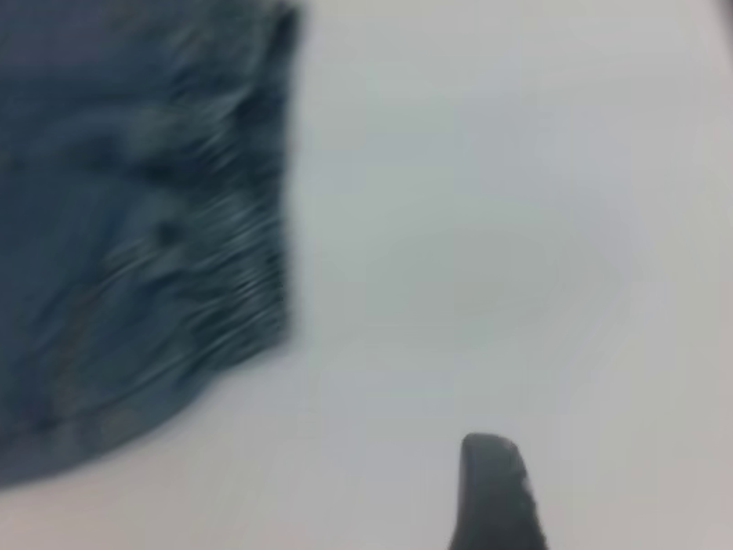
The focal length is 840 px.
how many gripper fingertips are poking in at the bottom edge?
one
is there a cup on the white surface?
no
Estimate how far from the lens point (73,33) is. Report lengths in metres. A rough figure will do.
0.52
Distance of the point at (235,234) from the lens? Report lengths in metres. A rough figure will do.
0.47
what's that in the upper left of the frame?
blue denim clothing
